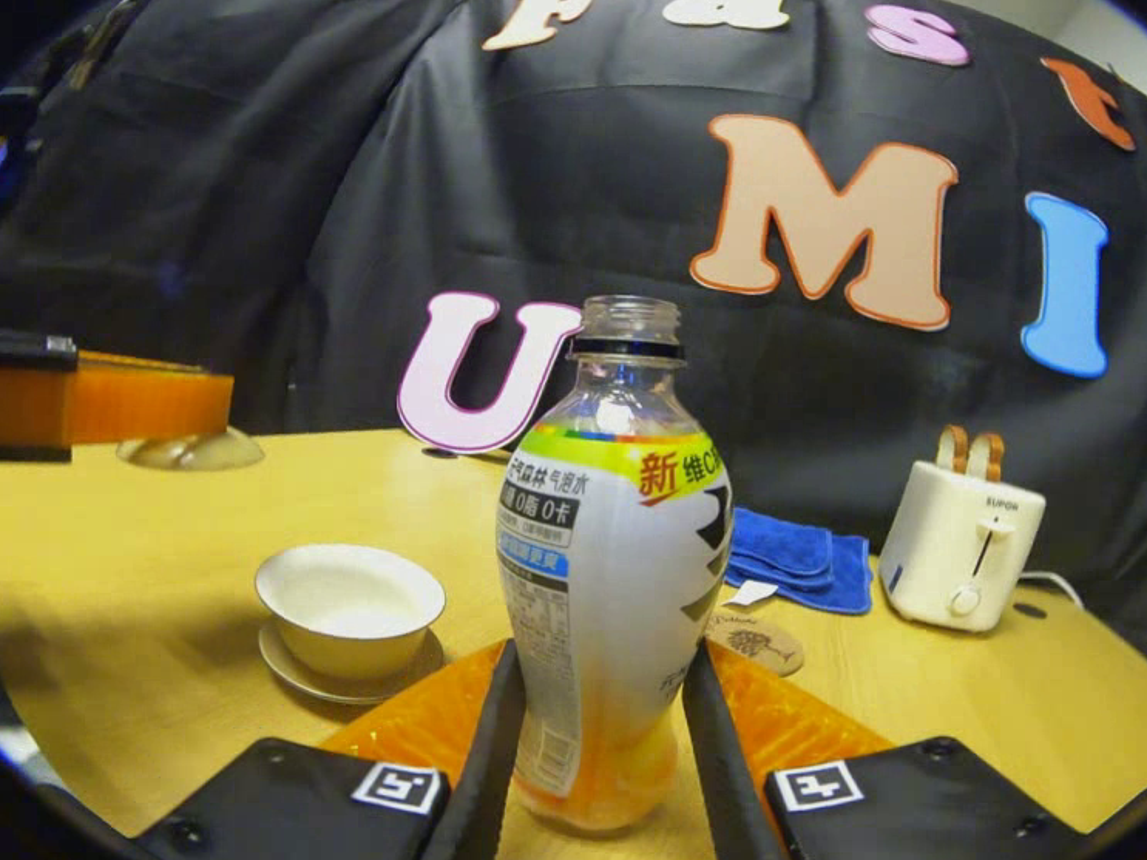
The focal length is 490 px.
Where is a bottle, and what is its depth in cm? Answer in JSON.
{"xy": [615, 507], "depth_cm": 9.4}
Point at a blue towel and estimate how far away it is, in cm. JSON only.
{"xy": [780, 545], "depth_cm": 50.9}
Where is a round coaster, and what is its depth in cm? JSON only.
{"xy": [752, 638], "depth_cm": 33.7}
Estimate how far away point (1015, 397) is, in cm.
50.2
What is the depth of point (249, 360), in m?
0.749
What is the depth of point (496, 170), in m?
0.779
